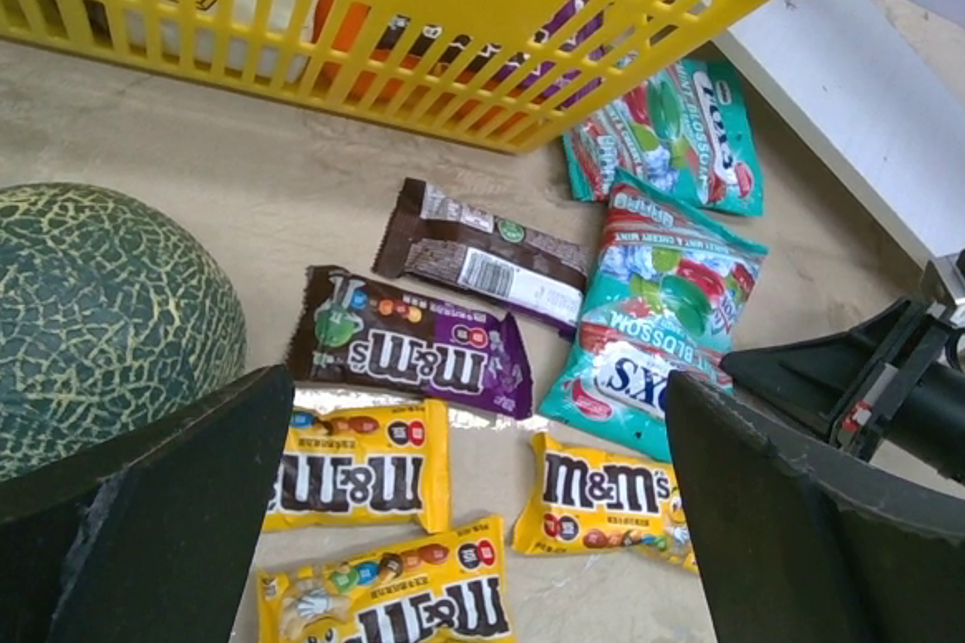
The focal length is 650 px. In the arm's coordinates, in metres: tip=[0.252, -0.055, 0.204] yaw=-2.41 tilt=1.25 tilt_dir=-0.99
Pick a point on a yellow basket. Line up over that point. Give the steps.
Yellow basket: pixel (476, 7)
Going straight down, the gripper lands at: (328, 451)
Gap right in the picture ≈ 0.022 m
Gap up in the picture ≈ 0.171 m
Picture right, in the arm's axes = (cos(yaw), sin(yaw)) = (cos(-2.41), sin(-2.41)) = (-0.744, -0.668)
Picture up, in the arm's axes = (-sin(yaw), cos(yaw)) = (0.668, -0.744)
Move = gap right * picture right + gap up * picture up = 0.022 * (-0.744, -0.668) + 0.171 * (0.668, -0.744) = (0.098, -0.142) m
Target = tip + move = (0.252, -0.055) + (0.098, -0.142) = (0.350, -0.197) m
Length of the move = sqrt(0.098^2 + (-0.142)^2) = 0.173 m
Lined up already (within 0.02 m)? 0.173 >= 0.02, so no
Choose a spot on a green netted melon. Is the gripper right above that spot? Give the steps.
Green netted melon: pixel (108, 322)
Going straight down, the gripper lands at: (328, 451)
Gap right in the picture ≈ -0.085 m
Gap up in the picture ≈ 0.022 m
Picture right, in the arm's axes = (cos(yaw), sin(yaw)) = (cos(-2.41), sin(-2.41)) = (-0.744, -0.668)
Picture up, in the arm's axes = (-sin(yaw), cos(yaw)) = (0.668, -0.744)
Move = gap right * picture right + gap up * picture up = -0.085 * (-0.744, -0.668) + 0.022 * (0.668, -0.744) = (0.078, 0.040) m
Target = tip + move = (0.252, -0.055) + (0.078, 0.040) = (0.330, -0.015) m
Length of the move = sqrt(0.078^2 + 0.040^2) = 0.088 m
Lined up (within 0.02 m)? 0.088 >= 0.02, so no
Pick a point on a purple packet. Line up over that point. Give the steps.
Purple packet: pixel (365, 333)
Going straight down, the gripper lands at: (328, 451)
Gap right in the picture ≈ 0.013 m
Gap up in the picture ≈ 0.058 m
Picture right, in the arm's axes = (cos(yaw), sin(yaw)) = (cos(-2.41), sin(-2.41)) = (-0.744, -0.668)
Picture up, in the arm's axes = (-sin(yaw), cos(yaw)) = (0.668, -0.744)
Move = gap right * picture right + gap up * picture up = 0.013 * (-0.744, -0.668) + 0.058 * (0.668, -0.744) = (0.029, -0.052) m
Target = tip + move = (0.252, -0.055) + (0.029, -0.052) = (0.281, -0.107) m
Length of the move = sqrt(0.029^2 + (-0.052)^2) = 0.060 m
Lined up already (within 0.02 m)? 0.060 >= 0.02, so no
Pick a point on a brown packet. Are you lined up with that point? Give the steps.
Brown packet: pixel (440, 239)
Going straight down, the gripper lands at: (328, 451)
Gap right in the picture ≈ 0.051 m
Gap up in the picture ≈ 0.118 m
Picture right, in the arm's axes = (cos(yaw), sin(yaw)) = (cos(-2.41), sin(-2.41)) = (-0.744, -0.668)
Picture up, in the arm's axes = (-sin(yaw), cos(yaw)) = (0.668, -0.744)
Move = gap right * picture right + gap up * picture up = 0.051 * (-0.744, -0.668) + 0.118 * (0.668, -0.744) = (0.041, -0.122) m
Target = tip + move = (0.252, -0.055) + (0.041, -0.122) = (0.293, -0.177) m
Length of the move = sqrt(0.041^2 + (-0.122)^2) = 0.129 m
Lined up (within 0.02 m)? 0.129 >= 0.02, so no
